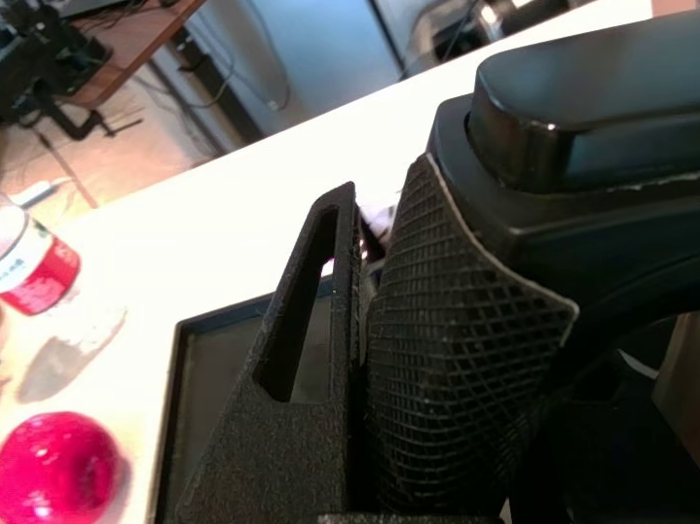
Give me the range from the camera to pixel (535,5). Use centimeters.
121.8 centimeters.

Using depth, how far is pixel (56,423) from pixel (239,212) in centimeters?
23.0 centimeters.

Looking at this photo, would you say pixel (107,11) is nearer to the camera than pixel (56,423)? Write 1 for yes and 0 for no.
0

